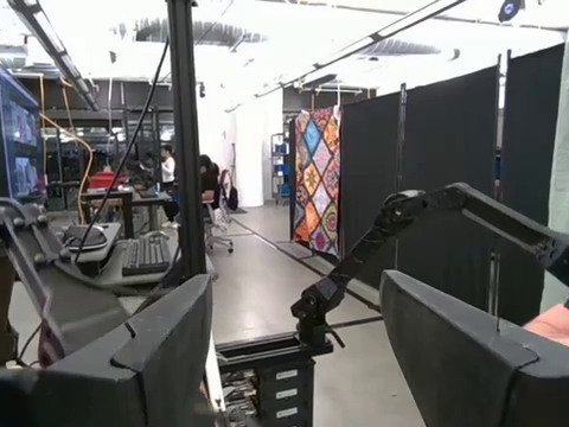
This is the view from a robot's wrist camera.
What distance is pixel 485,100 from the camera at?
about 2.454 m
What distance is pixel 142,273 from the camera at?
about 1.138 m
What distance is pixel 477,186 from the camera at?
about 2.541 m
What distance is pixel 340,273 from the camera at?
about 0.800 m
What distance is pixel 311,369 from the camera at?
about 0.799 m
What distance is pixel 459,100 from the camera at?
about 2.611 m
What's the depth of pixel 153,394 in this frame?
about 0.063 m
